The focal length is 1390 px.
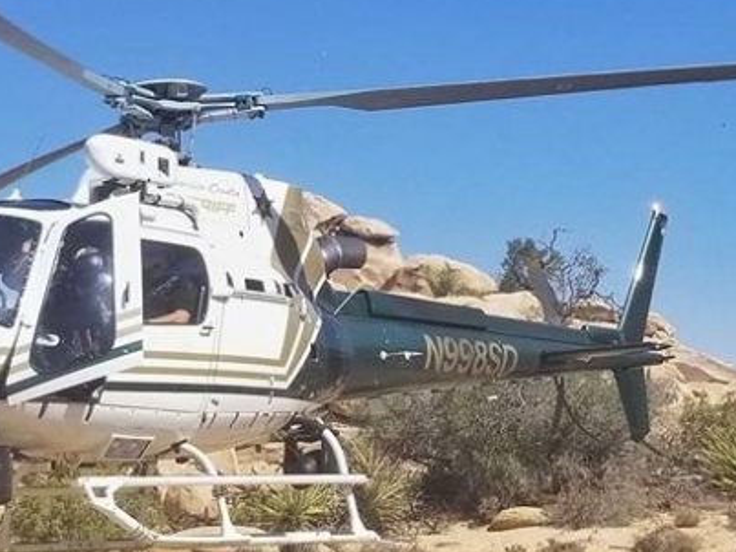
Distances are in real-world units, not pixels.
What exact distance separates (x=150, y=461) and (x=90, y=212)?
88.5 inches

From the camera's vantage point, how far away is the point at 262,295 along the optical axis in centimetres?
1108

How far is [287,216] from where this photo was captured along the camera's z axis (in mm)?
11914

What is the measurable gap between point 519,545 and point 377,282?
1220 inches

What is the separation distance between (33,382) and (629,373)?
8.50m

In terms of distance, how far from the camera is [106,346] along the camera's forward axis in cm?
970

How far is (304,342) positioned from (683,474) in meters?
16.2

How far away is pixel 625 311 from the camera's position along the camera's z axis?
55.3ft

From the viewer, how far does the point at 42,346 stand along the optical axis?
9357 mm

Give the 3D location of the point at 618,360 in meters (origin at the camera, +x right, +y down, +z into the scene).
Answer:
(2.72, 0.93, 15.20)

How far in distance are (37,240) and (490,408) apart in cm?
1744

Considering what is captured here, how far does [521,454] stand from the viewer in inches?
1001

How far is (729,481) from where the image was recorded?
1429cm

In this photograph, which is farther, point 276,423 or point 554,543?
point 554,543

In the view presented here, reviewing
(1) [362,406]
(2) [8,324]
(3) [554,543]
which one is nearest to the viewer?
(2) [8,324]

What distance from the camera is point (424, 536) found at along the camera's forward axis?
22554 millimetres

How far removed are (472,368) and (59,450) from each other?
487 cm

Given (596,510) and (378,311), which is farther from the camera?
(596,510)

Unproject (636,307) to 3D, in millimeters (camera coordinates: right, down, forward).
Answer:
(3256, 390, 16949)

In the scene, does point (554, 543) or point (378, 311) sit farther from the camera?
point (554, 543)

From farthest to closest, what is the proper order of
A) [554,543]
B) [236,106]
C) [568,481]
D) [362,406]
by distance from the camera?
[362,406] > [568,481] > [554,543] > [236,106]

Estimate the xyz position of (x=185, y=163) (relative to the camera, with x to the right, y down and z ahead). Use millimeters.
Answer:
(-1488, -914, 11273)

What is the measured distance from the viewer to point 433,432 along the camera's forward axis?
26004mm
